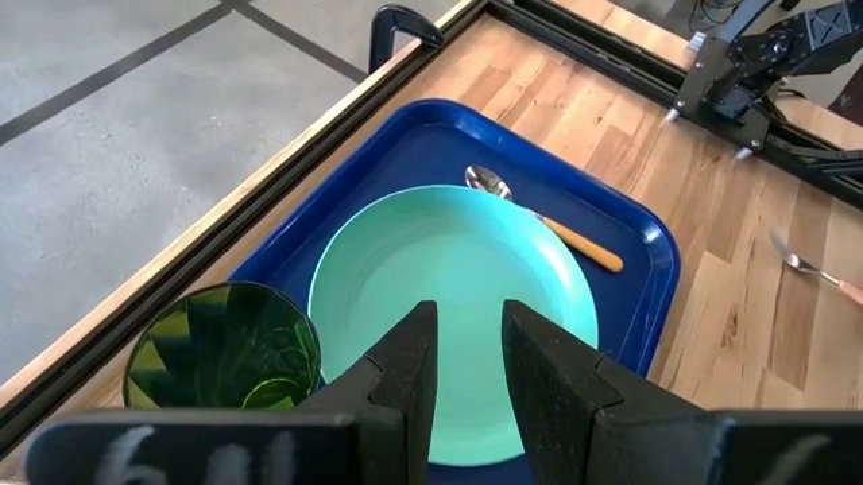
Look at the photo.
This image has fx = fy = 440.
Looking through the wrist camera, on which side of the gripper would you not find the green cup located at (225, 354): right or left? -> Right.
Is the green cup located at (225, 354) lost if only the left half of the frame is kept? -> No.
